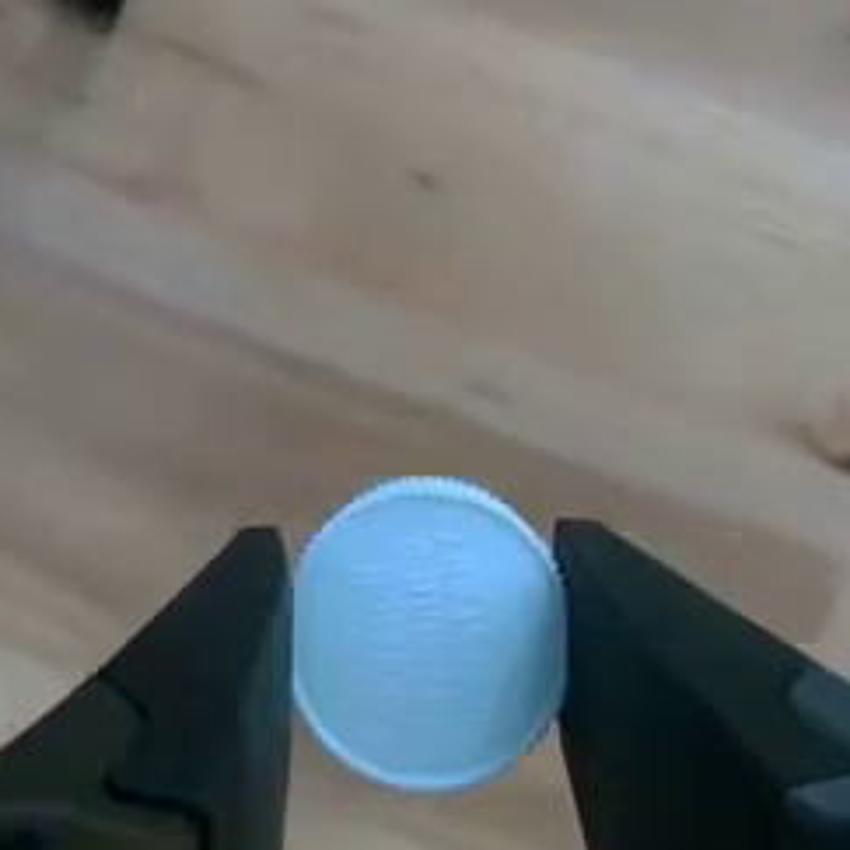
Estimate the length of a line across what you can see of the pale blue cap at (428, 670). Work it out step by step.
True size ~ 2.7 cm
Endpoints: (428, 477), (428, 792)
Size in the image = 792 - 477 = 315 px
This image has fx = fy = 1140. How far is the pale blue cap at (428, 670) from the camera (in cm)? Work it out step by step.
Distance from the camera = focal length * true size / size in the image = 1140 * 2.7 / 315 = 9.8 cm
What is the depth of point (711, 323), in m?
0.174
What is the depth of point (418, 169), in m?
0.177
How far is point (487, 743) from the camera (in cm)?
9.6
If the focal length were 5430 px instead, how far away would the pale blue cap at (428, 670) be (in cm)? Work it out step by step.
Distance from the camera = focal length * true size / size in the image = 5430 * 2.7 / 315 = 46.5 cm
